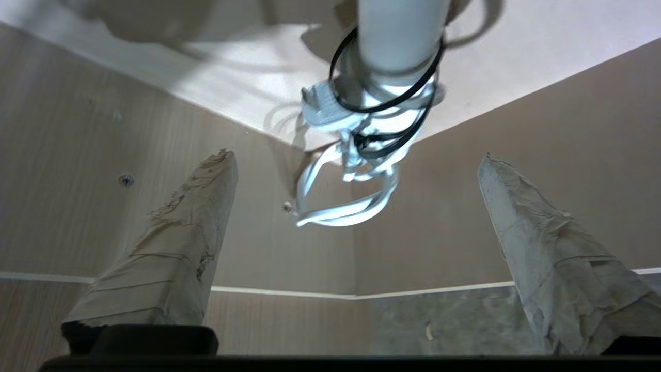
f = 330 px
**Question:** How far back from the lens is the spot at (x=284, y=312), in m? Number only.
**Answer:** 0.266

**Question:** What's the z-distance of the spot at (x=285, y=345) from the camera, in m? Number only.
**Answer:** 0.267

**Question:** Calculate the distance from the spot at (x=284, y=312) to the spot at (x=285, y=345). Use m. Number only.
**Answer:** 0.028

